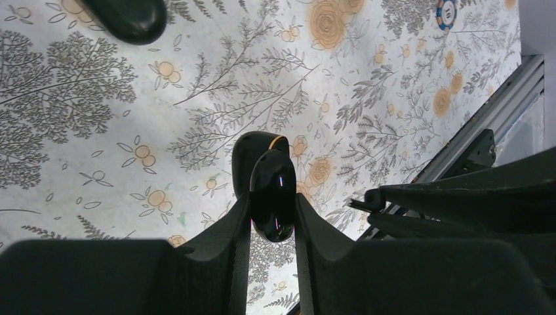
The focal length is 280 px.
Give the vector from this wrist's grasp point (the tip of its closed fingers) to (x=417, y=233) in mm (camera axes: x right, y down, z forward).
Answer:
(85, 25, 18)

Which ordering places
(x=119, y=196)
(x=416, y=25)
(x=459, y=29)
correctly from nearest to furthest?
(x=119, y=196), (x=416, y=25), (x=459, y=29)

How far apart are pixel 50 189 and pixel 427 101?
1.313ft

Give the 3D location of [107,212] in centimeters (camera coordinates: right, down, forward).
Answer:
(-12.1, 3.6, 19.6)

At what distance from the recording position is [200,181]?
8.98 inches

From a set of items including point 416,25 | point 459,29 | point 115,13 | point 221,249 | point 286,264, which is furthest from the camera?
point 459,29

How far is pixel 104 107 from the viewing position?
0.602 feet

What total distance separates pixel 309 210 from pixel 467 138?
42.1 centimetres

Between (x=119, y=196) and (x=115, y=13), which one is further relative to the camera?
(x=119, y=196)

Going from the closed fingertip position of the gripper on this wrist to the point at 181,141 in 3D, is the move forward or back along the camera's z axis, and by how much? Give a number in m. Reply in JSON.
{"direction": "forward", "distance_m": 0.065}

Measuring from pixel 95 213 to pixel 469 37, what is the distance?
0.49 metres

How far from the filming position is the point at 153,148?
0.20 meters

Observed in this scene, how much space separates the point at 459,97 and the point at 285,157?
0.38m

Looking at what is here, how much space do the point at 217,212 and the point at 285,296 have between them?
0.13 meters

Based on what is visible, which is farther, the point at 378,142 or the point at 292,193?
the point at 378,142

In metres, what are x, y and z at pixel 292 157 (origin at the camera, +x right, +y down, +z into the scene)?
(0.013, -0.003, 0.271)

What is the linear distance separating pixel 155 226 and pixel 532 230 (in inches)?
9.16

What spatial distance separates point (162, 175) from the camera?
0.694 feet

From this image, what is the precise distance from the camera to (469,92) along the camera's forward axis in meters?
0.42

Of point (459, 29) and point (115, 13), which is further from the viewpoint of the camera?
point (459, 29)

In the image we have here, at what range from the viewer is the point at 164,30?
18.3 centimetres

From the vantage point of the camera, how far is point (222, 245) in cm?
7.8

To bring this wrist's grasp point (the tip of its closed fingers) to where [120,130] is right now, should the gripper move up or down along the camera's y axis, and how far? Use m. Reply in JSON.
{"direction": "up", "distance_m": 0.039}

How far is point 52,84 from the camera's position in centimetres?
16.7

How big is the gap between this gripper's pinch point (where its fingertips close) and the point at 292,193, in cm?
1.3

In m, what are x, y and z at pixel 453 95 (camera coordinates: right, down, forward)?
(0.246, -0.092, 0.395)

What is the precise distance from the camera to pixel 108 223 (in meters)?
0.20
